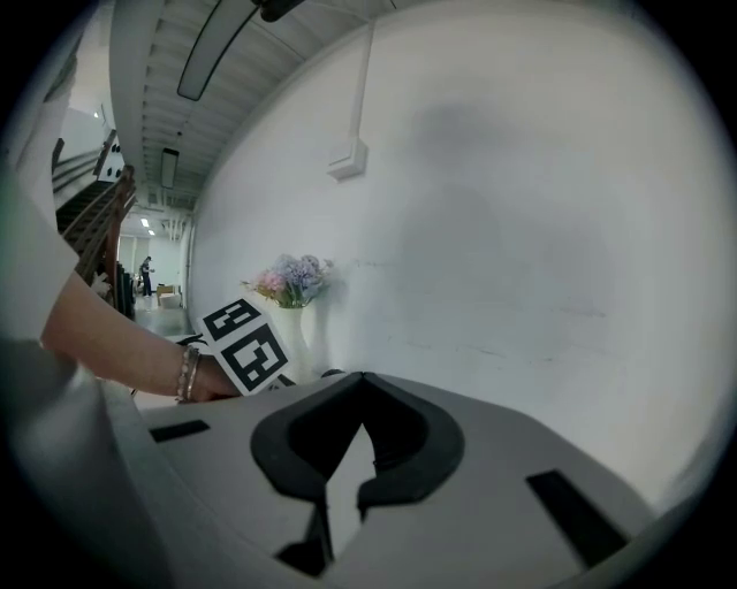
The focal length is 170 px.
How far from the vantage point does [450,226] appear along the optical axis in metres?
0.28

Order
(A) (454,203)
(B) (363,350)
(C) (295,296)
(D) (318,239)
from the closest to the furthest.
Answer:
1. (A) (454,203)
2. (C) (295,296)
3. (B) (363,350)
4. (D) (318,239)

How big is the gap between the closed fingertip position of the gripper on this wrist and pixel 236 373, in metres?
0.11

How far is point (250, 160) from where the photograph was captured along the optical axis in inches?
28.61

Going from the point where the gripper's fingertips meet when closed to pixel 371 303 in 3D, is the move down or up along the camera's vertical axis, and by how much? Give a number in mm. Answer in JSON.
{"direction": "up", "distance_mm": 30}

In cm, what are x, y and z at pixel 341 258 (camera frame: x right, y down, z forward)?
(-6.7, -8.1, 40.5)

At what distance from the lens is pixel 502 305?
0.24m

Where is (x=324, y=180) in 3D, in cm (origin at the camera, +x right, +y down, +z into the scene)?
(-12.8, -31.6, 42.9)

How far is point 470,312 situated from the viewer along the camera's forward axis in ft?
0.88

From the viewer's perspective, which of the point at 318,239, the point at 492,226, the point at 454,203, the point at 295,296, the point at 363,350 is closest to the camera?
the point at 492,226

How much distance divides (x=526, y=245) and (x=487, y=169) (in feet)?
0.49

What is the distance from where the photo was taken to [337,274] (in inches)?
16.23

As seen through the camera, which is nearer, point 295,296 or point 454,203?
point 454,203

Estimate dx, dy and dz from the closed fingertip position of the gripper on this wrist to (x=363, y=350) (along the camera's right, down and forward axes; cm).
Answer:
(-0.7, 7.8, 27.5)

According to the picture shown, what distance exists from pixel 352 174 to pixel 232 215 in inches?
36.18

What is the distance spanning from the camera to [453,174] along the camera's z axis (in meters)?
0.27

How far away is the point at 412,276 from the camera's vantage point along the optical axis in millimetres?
319

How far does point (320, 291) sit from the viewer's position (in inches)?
14.25

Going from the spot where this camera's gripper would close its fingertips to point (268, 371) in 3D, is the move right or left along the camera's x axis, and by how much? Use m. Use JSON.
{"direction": "left", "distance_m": 0.092}

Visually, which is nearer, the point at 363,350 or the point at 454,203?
the point at 454,203

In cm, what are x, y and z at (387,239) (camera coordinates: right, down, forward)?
(3.6, -10.7, 34.3)

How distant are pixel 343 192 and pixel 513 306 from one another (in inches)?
17.05

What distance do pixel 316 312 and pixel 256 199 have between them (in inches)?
24.93

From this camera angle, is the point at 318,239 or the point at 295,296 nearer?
the point at 295,296

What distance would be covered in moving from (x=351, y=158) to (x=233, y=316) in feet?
1.28

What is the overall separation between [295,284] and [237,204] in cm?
90.3

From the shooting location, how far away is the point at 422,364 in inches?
12.30
